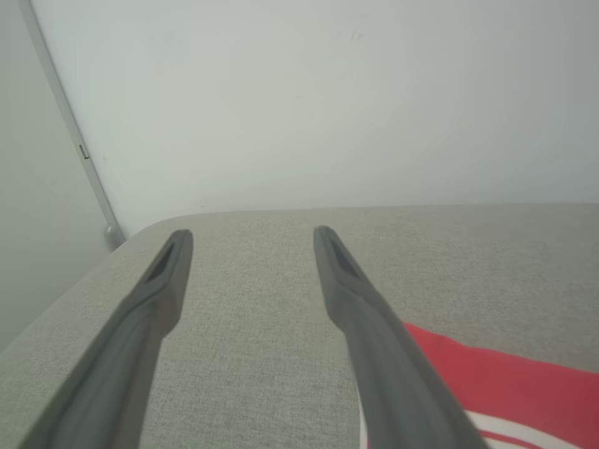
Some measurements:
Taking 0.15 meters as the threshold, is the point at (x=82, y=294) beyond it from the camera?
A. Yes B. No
A
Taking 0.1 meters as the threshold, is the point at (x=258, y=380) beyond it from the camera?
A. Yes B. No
A
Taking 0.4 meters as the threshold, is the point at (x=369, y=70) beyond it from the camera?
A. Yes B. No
A
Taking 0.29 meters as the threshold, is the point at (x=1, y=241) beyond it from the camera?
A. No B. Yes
B
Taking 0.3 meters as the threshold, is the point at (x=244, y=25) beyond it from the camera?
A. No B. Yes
B
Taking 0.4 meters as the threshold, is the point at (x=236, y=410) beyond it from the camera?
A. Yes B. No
B
